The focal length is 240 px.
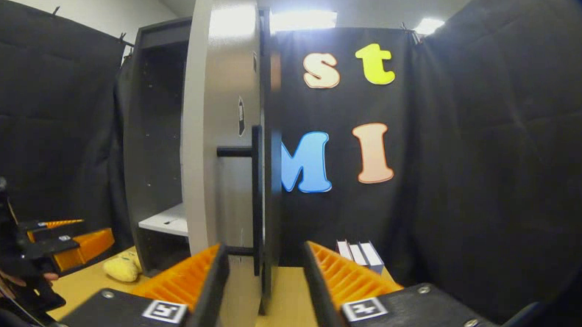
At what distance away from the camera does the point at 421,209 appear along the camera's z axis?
2.951 feet

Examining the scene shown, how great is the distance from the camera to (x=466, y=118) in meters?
0.707

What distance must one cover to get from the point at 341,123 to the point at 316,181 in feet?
1.032

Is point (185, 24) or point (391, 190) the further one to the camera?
point (391, 190)

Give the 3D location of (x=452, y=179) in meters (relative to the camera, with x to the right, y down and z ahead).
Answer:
(0.637, 0.091, 0.765)

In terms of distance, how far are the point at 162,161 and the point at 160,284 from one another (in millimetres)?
617

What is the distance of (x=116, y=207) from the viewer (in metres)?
0.899

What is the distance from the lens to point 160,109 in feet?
1.939

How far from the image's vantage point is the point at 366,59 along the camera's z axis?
3.383 feet

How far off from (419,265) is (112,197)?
1.462 metres

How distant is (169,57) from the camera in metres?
0.579

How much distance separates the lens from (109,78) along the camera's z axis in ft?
3.051

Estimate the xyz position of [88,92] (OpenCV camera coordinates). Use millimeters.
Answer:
(-1108, -412, 882)

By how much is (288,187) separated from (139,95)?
72.0 centimetres

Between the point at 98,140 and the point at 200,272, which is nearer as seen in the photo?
the point at 200,272

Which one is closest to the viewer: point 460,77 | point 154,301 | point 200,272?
point 154,301

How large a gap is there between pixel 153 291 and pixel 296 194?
37.42 inches

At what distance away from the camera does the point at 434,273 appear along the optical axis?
2.433 ft

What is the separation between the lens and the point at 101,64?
2.988 ft

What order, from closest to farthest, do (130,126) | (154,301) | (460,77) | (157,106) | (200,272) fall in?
(154,301)
(200,272)
(130,126)
(157,106)
(460,77)

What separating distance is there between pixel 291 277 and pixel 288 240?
22.1 centimetres

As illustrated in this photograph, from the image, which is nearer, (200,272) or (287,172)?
(200,272)

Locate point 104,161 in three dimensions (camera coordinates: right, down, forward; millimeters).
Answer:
(-922, 16, 910)
